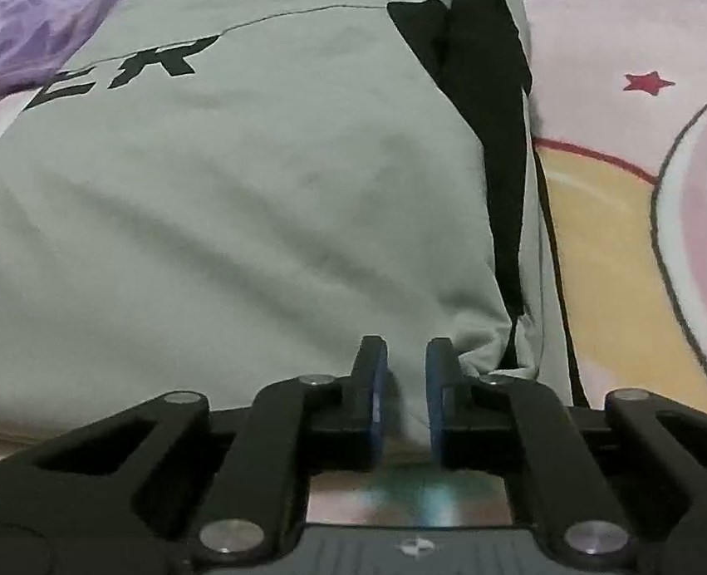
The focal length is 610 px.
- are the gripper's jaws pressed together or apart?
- apart, with a gap between them
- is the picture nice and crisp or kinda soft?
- it's kinda soft and a bit grainy.
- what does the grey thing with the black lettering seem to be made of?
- some kind of fabric
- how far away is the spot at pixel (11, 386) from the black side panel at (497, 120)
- 190 mm.
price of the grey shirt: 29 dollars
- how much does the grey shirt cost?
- the grey shirt costs 29 dollars.
